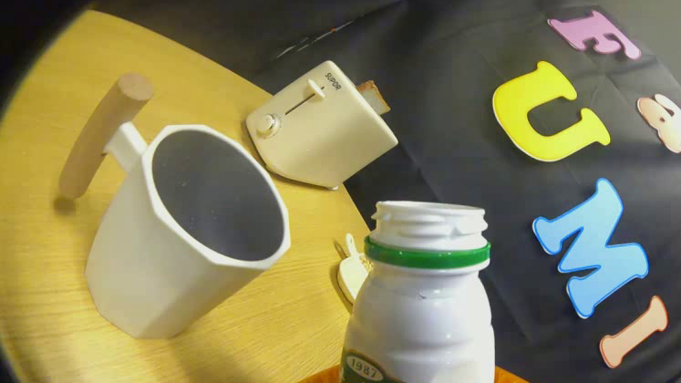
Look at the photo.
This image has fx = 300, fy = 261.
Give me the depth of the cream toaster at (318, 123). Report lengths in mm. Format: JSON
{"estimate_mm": 421}

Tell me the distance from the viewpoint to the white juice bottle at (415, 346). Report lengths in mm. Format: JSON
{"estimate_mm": 72}

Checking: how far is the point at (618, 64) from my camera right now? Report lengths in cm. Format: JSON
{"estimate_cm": 59.3}

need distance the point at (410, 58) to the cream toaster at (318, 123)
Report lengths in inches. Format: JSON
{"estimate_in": 23.7}

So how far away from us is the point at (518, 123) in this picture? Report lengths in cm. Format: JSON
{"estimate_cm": 67.8}

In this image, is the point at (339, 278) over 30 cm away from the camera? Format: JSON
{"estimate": true}

